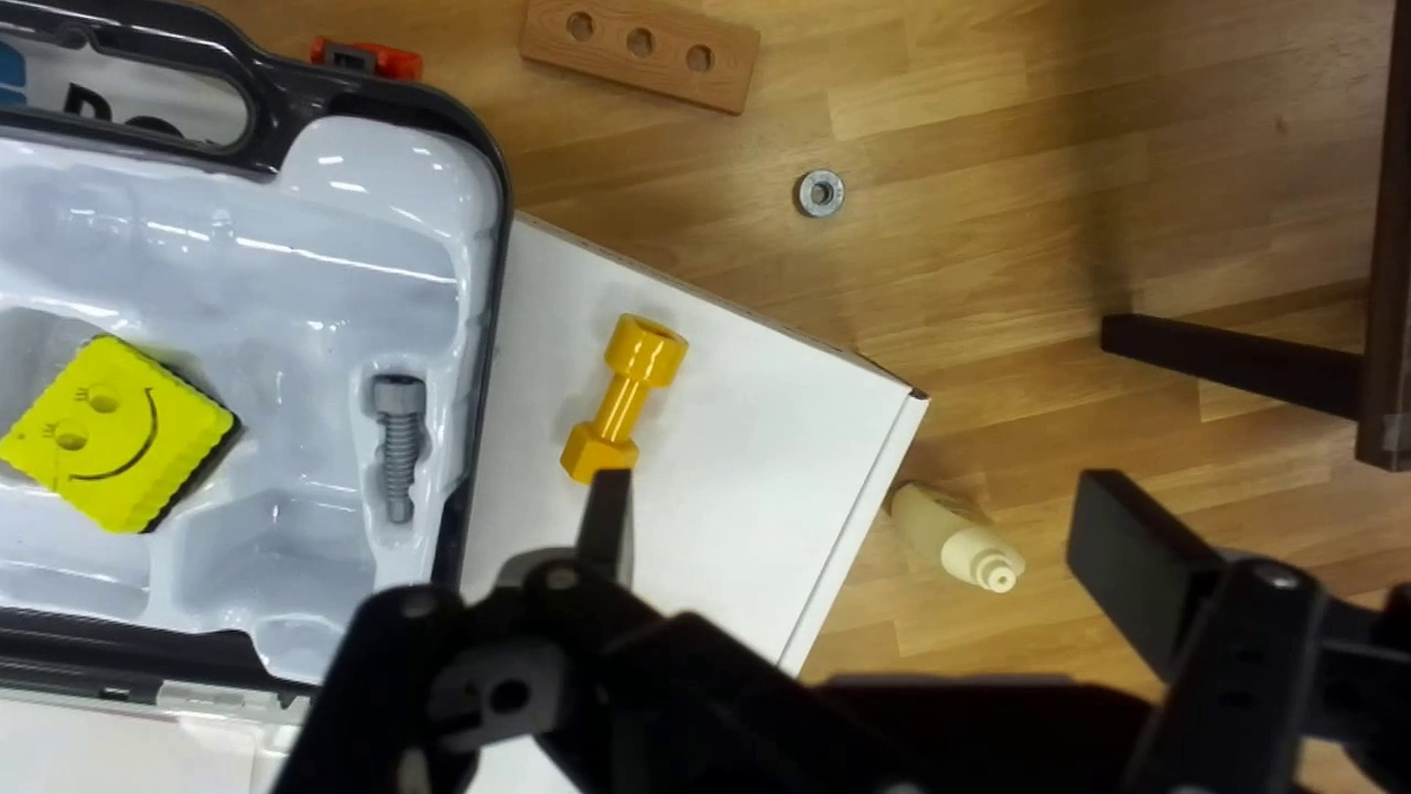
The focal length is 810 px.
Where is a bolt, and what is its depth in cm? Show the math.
Location: (399, 389)
Edge pixels: (398, 375), (398, 523)
Span in pixels = 523 - 375 = 148 px
True span: about 5.4 cm
Depth = focal length * true span / span in pixels = 810 * 5.4 / 148 = 29.6 cm
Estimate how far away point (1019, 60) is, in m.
0.422
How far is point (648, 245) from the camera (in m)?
0.426
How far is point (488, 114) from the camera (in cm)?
40.6
